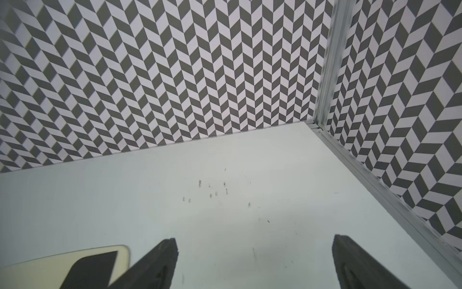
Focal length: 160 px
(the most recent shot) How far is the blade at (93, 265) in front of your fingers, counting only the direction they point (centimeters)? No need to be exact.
7 cm
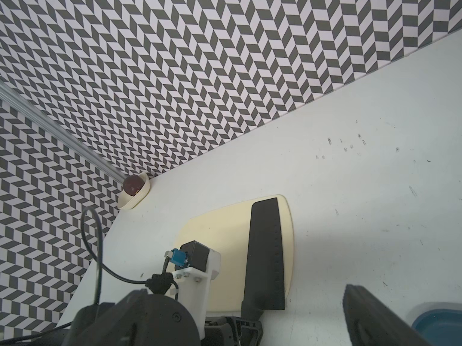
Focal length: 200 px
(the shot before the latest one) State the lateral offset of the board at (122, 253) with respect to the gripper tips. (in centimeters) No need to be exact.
Left: 17 cm
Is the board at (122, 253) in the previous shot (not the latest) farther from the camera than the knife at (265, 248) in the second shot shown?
No
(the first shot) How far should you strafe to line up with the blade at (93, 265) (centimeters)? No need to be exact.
Left: 21 cm
